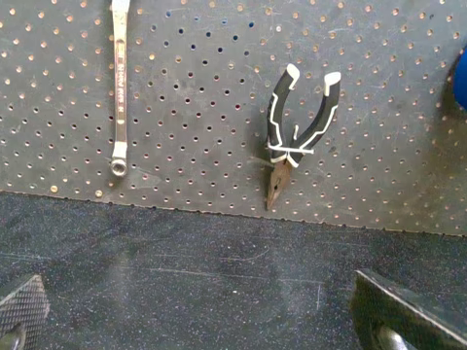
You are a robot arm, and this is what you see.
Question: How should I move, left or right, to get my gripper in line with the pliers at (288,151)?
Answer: right

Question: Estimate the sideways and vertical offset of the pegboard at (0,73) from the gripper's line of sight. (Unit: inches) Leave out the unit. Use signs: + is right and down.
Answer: (-8.1, -1.0)

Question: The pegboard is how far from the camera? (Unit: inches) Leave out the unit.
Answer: 12.3

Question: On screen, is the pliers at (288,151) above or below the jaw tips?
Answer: above

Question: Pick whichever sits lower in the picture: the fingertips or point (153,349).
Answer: point (153,349)

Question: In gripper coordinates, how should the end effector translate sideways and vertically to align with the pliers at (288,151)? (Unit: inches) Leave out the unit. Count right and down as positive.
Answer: (3.2, 1.7)

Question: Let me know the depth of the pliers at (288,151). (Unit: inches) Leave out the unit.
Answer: 12.2

